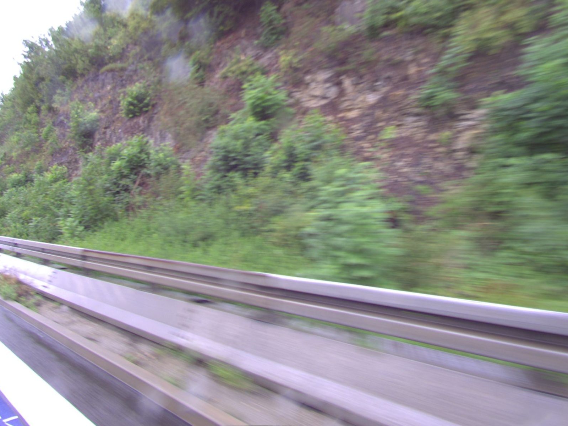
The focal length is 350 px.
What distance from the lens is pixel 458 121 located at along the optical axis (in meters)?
8.16

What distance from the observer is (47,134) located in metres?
27.3

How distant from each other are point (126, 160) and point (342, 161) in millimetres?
9956

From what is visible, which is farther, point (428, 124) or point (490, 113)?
point (428, 124)

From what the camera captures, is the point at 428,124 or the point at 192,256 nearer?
the point at 192,256

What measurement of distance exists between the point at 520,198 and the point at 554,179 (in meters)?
0.79

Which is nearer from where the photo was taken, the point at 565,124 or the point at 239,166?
the point at 565,124

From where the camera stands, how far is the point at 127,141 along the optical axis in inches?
647

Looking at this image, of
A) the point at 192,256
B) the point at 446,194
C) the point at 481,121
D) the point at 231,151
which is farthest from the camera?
the point at 231,151

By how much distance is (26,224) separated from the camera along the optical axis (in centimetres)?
1471

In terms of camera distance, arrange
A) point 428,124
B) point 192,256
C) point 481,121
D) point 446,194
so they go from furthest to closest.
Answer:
1. point 428,124
2. point 481,121
3. point 192,256
4. point 446,194

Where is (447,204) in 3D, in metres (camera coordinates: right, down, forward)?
(2.57, -0.13, 5.77)

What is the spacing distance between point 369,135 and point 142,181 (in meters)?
9.44

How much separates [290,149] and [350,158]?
1788 mm

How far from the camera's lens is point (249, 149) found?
9.69 metres

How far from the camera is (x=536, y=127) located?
6.30 metres

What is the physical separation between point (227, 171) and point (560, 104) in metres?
7.09

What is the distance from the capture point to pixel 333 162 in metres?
7.22

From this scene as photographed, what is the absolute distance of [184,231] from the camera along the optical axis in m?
7.72

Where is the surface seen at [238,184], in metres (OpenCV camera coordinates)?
(-1.23, -0.74, 9.47)

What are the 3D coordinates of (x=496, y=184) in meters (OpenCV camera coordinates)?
(3.57, -0.46, 6.20)

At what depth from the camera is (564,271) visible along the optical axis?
464cm

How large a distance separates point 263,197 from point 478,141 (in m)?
4.49
